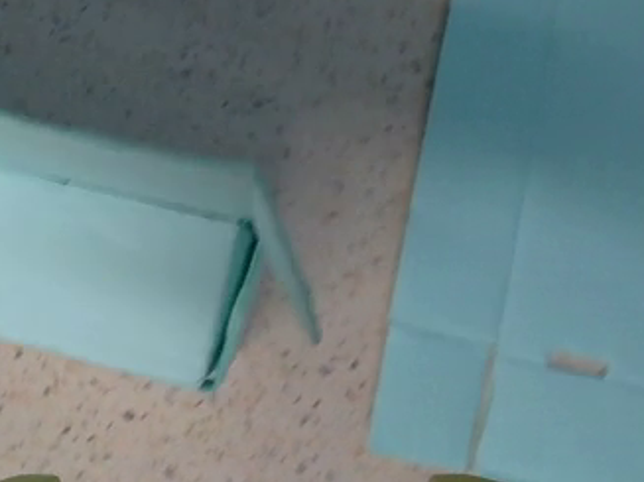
* **the spot at pixel (x=422, y=309) z distance from camera (inches):** 10.8
* **sensor-to-spot at pixel (x=142, y=205) distance (inches):** 6.8
* **the spot at pixel (x=20, y=30) observed depth (inches):** 11.0
* **the spot at pixel (x=371, y=481) distance from lens (inches):** 10.6
* **sensor-to-spot at pixel (x=414, y=0) distance (inches):** 11.3
* **distance camera to the spot at pixel (x=396, y=73) (inches):** 11.1
* **true distance the spot at pixel (x=396, y=73) to the spot at pixel (x=414, y=0) (inches):** 1.1
